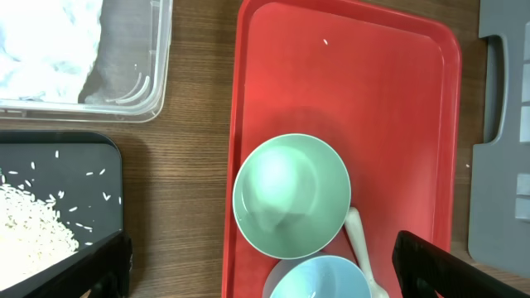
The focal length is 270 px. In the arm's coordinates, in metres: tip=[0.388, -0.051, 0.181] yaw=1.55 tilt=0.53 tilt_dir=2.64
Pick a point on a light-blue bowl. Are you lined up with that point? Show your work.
Light-blue bowl: at (323, 276)
Where the gripper would land: (215, 182)
Gap right in the picture ≈ 0.116 m
Gap up in the picture ≈ -0.103 m
Picture right, in the arm's axes = (cos(yaw), sin(yaw)) = (cos(1.55), sin(1.55)) = (0.021, 1.000)
Picture up, in the arm's axes = (-sin(yaw), cos(yaw)) = (-1.000, 0.021)
Move = gap right × picture right + gap up × picture up = 0.116 × (0.021, 1.000) + (-0.103) × (-1.000, 0.021) = (0.105, 0.114) m
Target = tip + move = (0.388, -0.051) + (0.105, 0.114) = (0.493, 0.063) m
Length of the move = √(0.105² + 0.114²) = 0.155 m
Lined up (within 0.02 m)? 0.155 ≥ 0.02, so no
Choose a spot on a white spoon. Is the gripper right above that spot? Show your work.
White spoon: at (354, 224)
Where the gripper would land: (215, 182)
Gap right in the picture ≈ 0.159 m
Gap up in the picture ≈ -0.051 m
Picture right, in the arm's axes = (cos(yaw), sin(yaw)) = (cos(1.55), sin(1.55)) = (0.021, 1.000)
Picture up, in the arm's axes = (-sin(yaw), cos(yaw)) = (-1.000, 0.021)
Move = gap right × picture right + gap up × picture up = 0.159 × (0.021, 1.000) + (-0.051) × (-1.000, 0.021) = (0.054, 0.158) m
Target = tip + move = (0.388, -0.051) + (0.054, 0.158) = (0.442, 0.107) m
Length of the move = √(0.054² + 0.158²) = 0.167 m
Lined up (within 0.02 m)? 0.167 ≥ 0.02, so no
